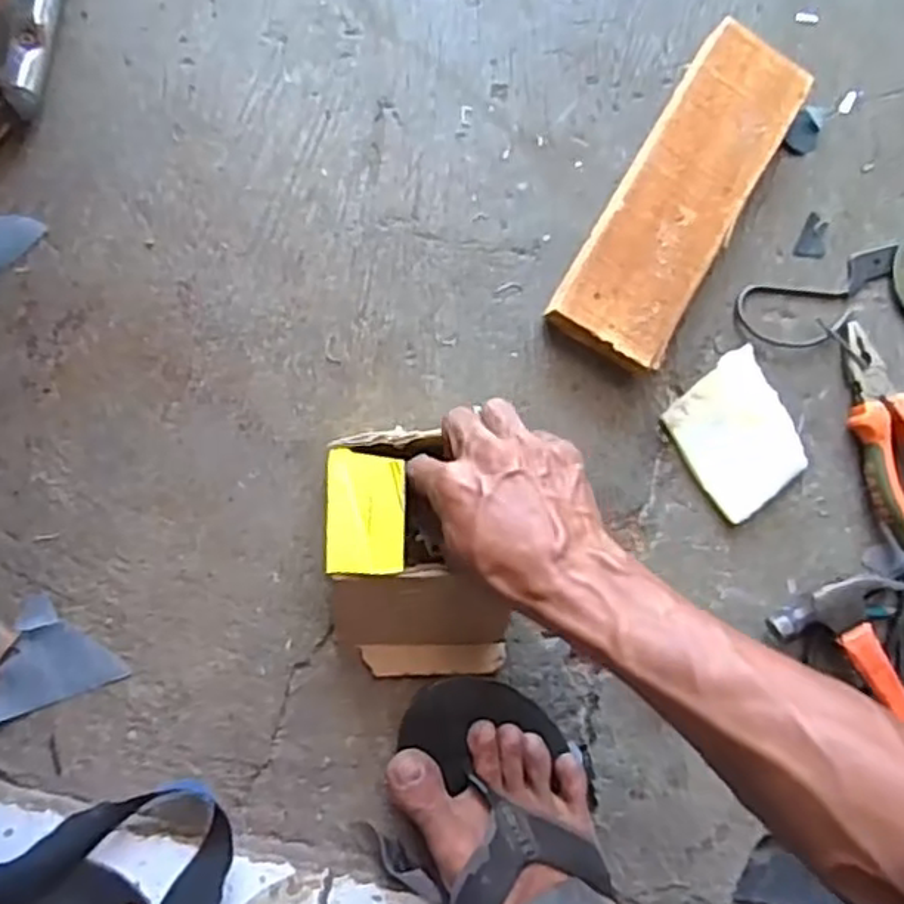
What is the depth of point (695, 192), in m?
0.555
